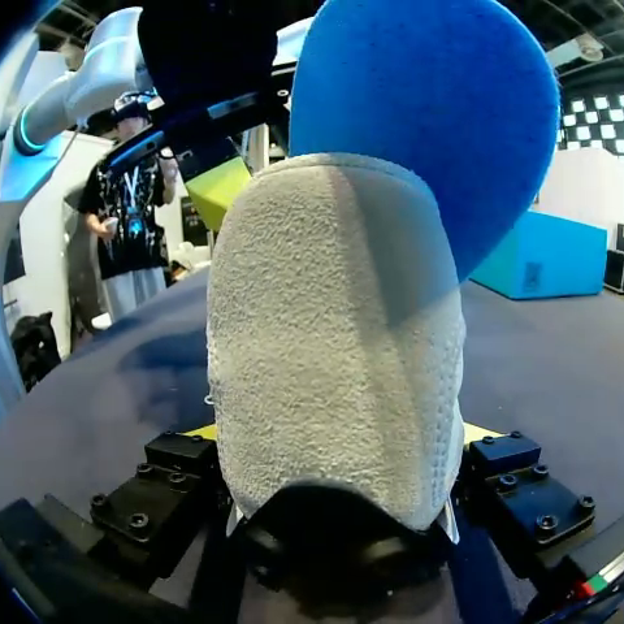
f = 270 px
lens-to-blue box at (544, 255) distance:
34.1 centimetres
